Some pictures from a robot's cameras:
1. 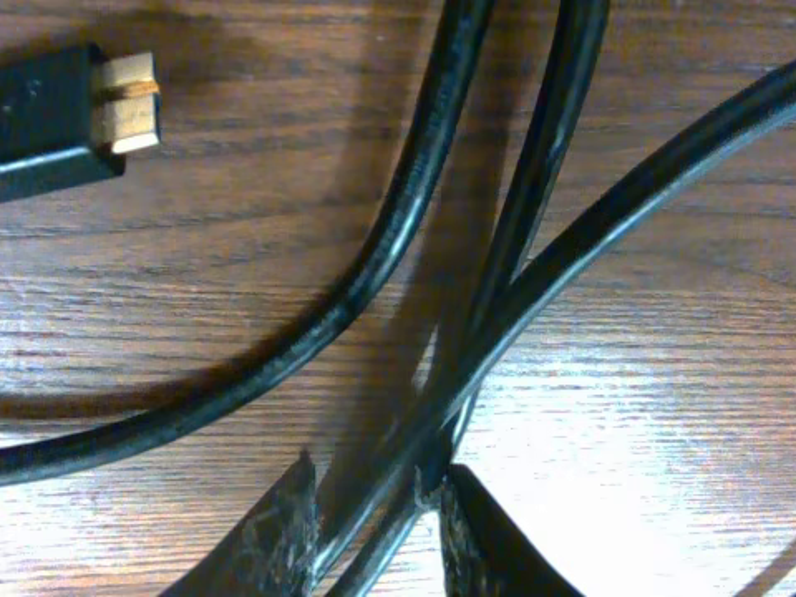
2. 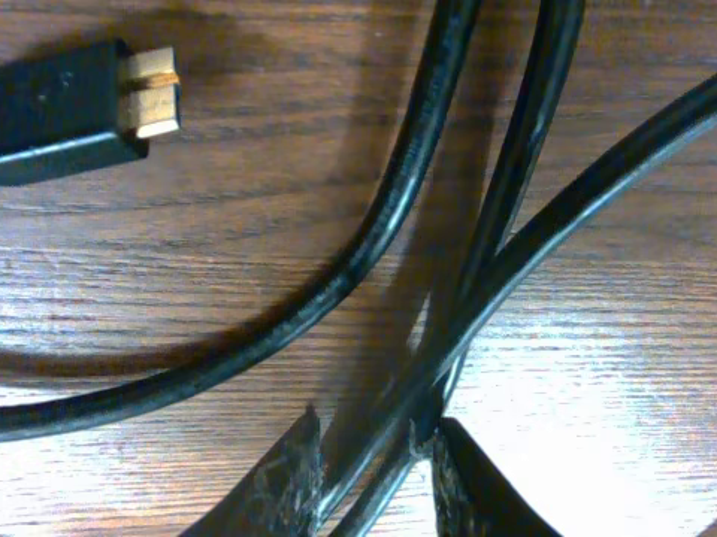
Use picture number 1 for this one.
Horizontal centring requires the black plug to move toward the right.
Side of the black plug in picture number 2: left.
